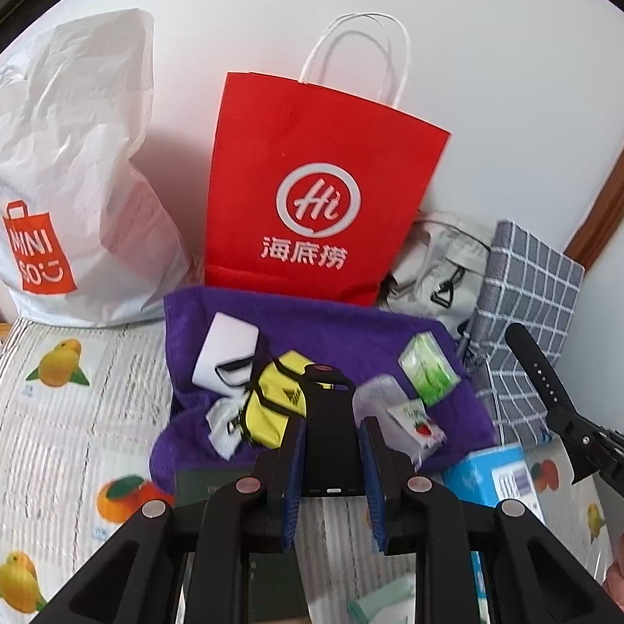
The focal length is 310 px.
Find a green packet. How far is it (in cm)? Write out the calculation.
Pixel: (425, 364)
Endpoints: (410, 340), (445, 396)
Span in the image = sqrt((445 - 410)**2 + (396 - 340)**2) = 66 px
True span ~ 7.9 cm
Depth = focal length * true span / span in the image = 310 * 7.9 / 66 = 37.1 cm
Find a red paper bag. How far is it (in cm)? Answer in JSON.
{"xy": [321, 177], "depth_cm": 27.1}
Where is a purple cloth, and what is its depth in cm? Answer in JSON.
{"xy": [363, 341], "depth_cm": 39.7}
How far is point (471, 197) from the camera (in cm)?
43.7
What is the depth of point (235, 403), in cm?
26.1
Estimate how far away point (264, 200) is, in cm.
28.3
